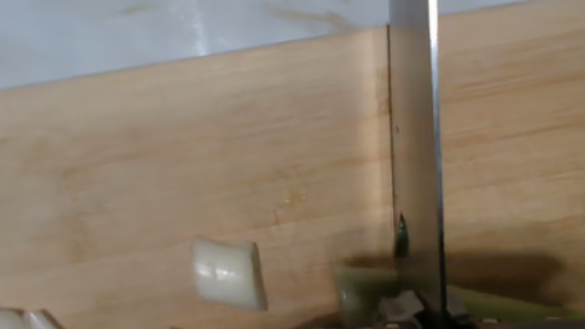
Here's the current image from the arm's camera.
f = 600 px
Operator: Let me know the depth of the pale-green scallion stalk near x=368, y=289.
a) 253 mm b) 395 mm
Robot: a)
Operator: Estimate how far pixel x=505, y=7 lies from the pale-green scallion stalk near x=368, y=289 in the physical scene.
a) 137 mm b) 272 mm c) 193 mm d) 383 mm
Robot: a)
Operator: depth of the wooden cutting board near x=120, y=160
a) 864 mm b) 473 mm c) 259 mm
Robot: c)
Operator: What's the camera's distance to pixel x=261, y=284?
a) 256 mm b) 536 mm
Robot: a)
Operator: Could you work out the distance between pixel x=247, y=105 and the wooden cutting board near x=120, y=160?
a) 58 mm b) 27 mm c) 12 mm d) 126 mm
Robot: a)
Operator: Distance of pixel x=365, y=76 from the lens?
a) 120 mm b) 262 mm c) 55 mm d) 25 mm
Robot: b)
